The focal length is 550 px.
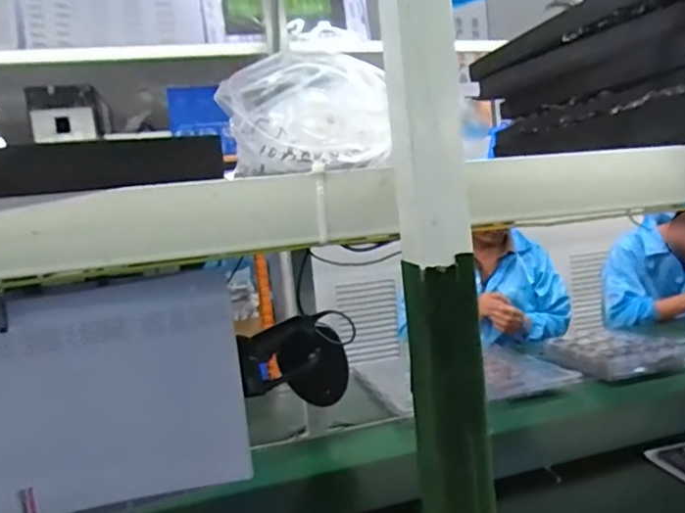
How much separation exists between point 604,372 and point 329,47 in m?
0.92

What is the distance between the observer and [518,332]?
1.67m

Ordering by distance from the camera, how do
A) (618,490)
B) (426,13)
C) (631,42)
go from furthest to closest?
(618,490) > (631,42) > (426,13)

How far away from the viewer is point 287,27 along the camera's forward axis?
3.378ft

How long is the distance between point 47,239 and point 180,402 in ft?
1.22

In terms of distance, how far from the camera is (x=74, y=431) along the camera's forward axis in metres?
0.62

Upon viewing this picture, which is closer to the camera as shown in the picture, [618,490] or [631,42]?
[631,42]

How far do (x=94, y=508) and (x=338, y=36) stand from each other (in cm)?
90.4

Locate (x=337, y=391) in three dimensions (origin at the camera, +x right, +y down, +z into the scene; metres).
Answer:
(-0.008, 0.262, 1.074)

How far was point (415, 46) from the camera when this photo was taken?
0.36 meters

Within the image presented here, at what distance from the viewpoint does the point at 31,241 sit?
351mm

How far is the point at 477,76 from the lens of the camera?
882mm

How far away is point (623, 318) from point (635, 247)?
26.6 centimetres

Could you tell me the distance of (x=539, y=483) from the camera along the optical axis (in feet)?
2.61

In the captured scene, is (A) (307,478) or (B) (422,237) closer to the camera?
(B) (422,237)

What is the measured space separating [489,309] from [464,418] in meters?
1.29

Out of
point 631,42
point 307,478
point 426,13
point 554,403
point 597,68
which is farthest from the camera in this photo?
point 554,403

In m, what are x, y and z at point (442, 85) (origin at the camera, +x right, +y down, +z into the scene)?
(0.067, -0.115, 0.366)

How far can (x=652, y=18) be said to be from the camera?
0.56m

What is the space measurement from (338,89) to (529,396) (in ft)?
2.82

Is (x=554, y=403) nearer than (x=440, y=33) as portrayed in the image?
No

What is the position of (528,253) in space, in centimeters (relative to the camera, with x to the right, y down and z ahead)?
(61.4, -1.1, 177.6)

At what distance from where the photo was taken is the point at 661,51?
0.52 m
